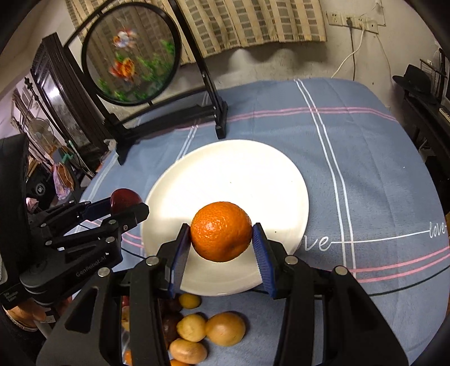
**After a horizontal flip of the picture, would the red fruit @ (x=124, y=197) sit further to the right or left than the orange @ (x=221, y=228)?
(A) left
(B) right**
B

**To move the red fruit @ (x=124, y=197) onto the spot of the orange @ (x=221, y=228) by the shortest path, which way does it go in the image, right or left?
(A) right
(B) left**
A

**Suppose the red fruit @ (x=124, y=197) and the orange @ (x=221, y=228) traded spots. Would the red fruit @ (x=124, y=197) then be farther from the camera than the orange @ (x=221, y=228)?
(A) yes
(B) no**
B

